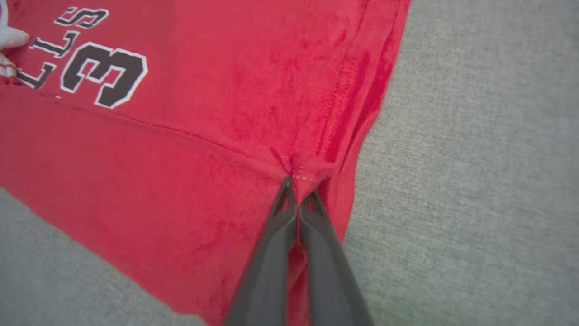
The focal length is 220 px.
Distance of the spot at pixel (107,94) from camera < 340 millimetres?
yes
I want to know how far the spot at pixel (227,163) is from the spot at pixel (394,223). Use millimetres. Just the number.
84
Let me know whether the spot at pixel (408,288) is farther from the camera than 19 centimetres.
no
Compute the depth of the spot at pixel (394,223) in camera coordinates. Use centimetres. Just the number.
9.7
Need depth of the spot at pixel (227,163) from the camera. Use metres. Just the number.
0.116
